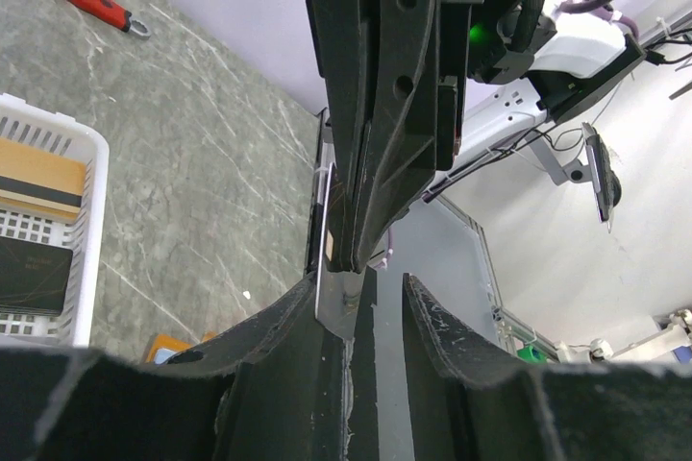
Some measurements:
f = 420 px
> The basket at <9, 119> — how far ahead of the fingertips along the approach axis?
Roughly 8 inches.
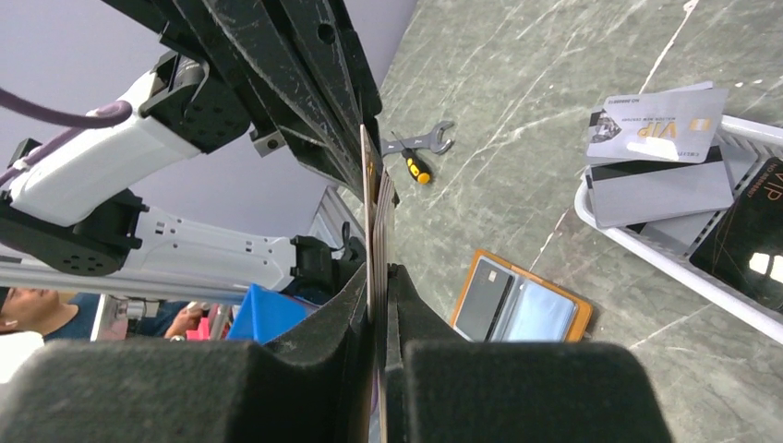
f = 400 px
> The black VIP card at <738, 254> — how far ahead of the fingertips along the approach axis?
Roughly 3 inches.
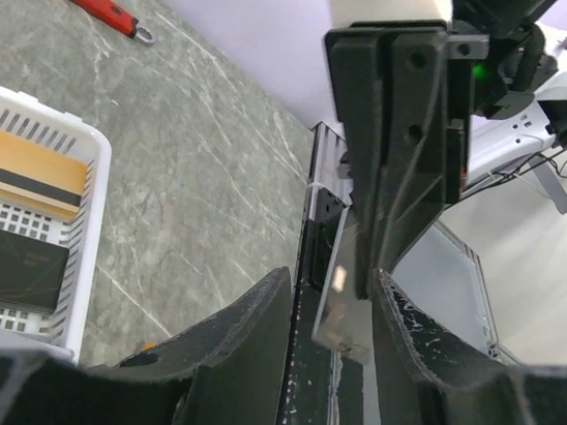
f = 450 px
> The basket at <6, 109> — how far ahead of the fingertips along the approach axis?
Roughly 9 inches.
